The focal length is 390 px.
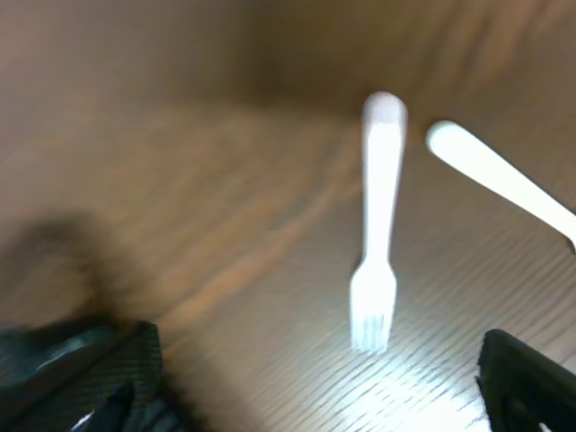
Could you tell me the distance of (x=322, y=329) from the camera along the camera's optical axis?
0.847 ft

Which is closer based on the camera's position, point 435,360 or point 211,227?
point 435,360

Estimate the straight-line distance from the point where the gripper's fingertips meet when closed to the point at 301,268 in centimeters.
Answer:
16.5

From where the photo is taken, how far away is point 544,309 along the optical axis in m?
0.228

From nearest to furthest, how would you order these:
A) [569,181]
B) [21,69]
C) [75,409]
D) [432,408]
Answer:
[75,409] → [569,181] → [432,408] → [21,69]

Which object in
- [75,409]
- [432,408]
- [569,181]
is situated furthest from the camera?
[432,408]

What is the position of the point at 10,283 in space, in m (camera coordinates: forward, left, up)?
(0.309, 0.210, -0.051)

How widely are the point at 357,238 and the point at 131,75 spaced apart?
0.196 metres

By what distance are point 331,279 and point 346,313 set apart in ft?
0.081

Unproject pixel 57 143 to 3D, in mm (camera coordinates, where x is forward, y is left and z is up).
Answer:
(297, 169, 53)

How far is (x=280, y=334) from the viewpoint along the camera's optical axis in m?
0.265

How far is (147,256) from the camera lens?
284 mm

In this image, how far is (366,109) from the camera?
0.815 feet

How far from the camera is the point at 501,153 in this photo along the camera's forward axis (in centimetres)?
23.1

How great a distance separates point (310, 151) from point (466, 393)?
0.606 ft

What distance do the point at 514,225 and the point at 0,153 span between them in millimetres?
368

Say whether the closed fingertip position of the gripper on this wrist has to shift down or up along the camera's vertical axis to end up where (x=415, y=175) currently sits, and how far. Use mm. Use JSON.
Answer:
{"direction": "up", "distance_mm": 60}

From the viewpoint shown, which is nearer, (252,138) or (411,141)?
(411,141)

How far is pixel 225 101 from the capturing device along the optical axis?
0.882ft

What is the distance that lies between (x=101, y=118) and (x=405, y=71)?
0.215m

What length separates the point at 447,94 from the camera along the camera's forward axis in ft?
0.778

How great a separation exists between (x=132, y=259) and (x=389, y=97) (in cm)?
21.0

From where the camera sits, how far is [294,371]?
263mm

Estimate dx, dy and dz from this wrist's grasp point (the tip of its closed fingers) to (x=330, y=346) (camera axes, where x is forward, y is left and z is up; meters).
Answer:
(0.163, -0.022, -0.052)

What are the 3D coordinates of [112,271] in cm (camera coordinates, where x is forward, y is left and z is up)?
(29.1, 12.6, -4.0)

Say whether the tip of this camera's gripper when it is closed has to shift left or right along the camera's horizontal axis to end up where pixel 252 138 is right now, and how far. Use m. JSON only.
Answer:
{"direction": "left", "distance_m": 0.030}

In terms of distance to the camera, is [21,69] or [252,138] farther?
[21,69]
